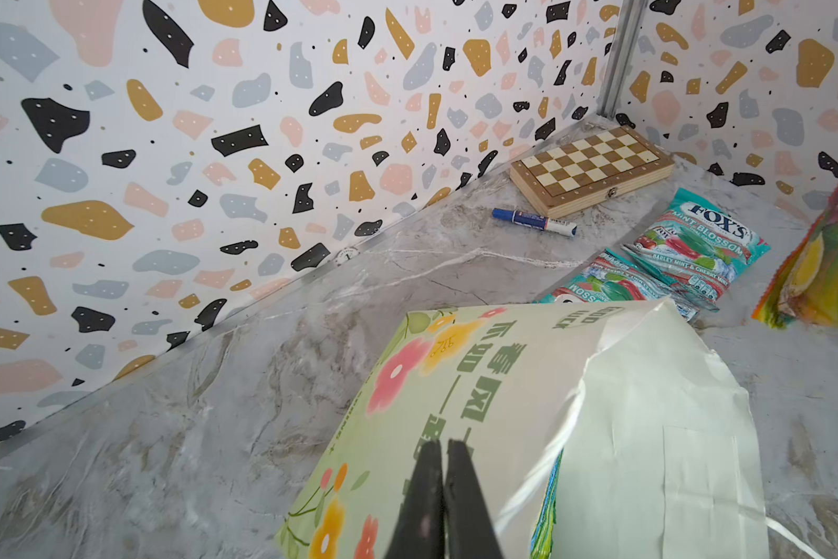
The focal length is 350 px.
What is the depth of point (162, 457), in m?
0.386
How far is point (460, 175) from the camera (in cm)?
63.5
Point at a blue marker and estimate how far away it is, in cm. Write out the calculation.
Pixel: (527, 219)
Opposite edges: (492, 212), (576, 231)
Size in pixels = √((576 − 492)² + (231 − 212)²) = 86 px
Real size ≈ 12.9 cm
Depth = focal length × real size ÷ size in pixels = 350 × 12.9 ÷ 86 = 52.5 cm
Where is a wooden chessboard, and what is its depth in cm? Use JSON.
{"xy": [600, 166], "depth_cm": 58.5}
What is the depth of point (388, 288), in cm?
50.3
